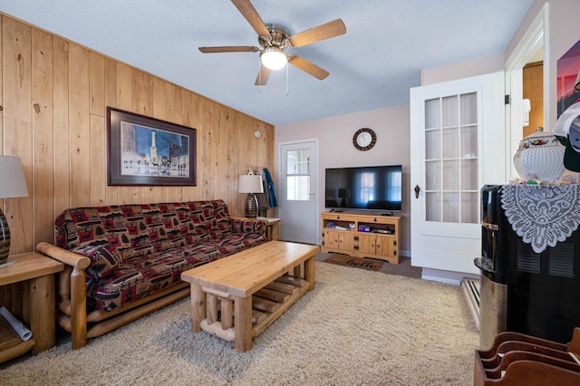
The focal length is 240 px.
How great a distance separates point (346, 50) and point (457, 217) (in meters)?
2.04

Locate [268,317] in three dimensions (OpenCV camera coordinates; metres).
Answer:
(-0.16, 0.93, 1.77)

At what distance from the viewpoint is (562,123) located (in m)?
0.74

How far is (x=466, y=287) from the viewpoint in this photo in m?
2.28

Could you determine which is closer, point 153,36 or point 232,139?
point 153,36

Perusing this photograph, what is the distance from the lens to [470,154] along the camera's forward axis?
242 cm

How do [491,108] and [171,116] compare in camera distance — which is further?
[171,116]

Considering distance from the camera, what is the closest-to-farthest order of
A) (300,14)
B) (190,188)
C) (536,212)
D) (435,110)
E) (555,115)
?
(536,212)
(555,115)
(300,14)
(435,110)
(190,188)

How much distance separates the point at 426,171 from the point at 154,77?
3.30 meters

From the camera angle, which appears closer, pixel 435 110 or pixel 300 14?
pixel 300 14

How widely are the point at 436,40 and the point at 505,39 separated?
615 millimetres

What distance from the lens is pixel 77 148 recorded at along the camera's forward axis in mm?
2180

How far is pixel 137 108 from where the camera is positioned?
2.62 metres

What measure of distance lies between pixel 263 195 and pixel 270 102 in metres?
1.62

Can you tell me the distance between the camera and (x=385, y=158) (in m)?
3.87

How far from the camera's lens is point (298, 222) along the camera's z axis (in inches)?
187

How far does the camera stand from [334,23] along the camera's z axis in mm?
1506

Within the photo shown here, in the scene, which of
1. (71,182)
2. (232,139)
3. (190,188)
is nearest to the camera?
(71,182)

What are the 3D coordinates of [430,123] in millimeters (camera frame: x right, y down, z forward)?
(1555, -765, 2600)

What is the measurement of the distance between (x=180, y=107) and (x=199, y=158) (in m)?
0.69

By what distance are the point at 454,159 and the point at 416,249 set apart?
3.44ft

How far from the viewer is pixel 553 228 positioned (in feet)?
3.04

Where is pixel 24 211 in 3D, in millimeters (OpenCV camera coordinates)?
(-2115, 148, 1873)
